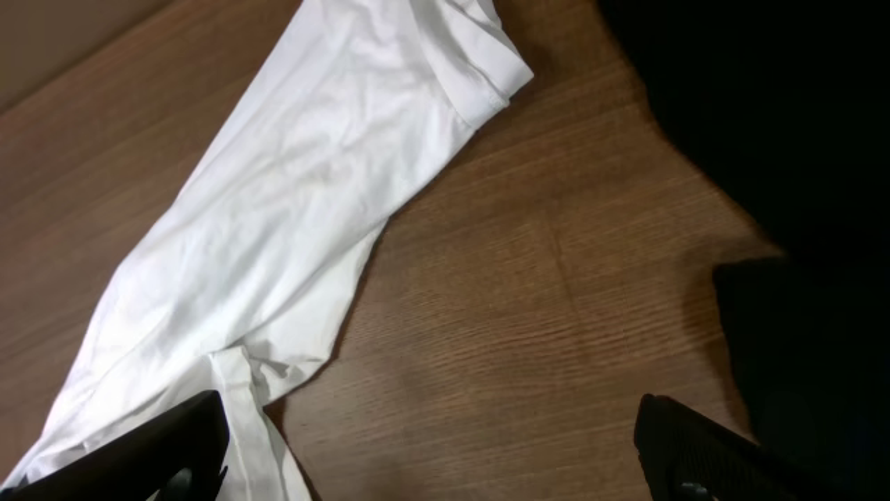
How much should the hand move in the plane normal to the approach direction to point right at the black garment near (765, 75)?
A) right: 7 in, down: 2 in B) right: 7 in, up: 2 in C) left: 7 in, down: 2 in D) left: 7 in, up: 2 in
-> B
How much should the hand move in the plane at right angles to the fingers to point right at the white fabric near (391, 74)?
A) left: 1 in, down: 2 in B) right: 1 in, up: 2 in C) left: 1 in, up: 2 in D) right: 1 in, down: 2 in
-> C
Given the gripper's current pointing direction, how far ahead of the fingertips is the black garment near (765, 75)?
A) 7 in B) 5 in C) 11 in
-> A
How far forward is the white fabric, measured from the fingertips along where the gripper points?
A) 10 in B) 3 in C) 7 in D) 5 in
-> A
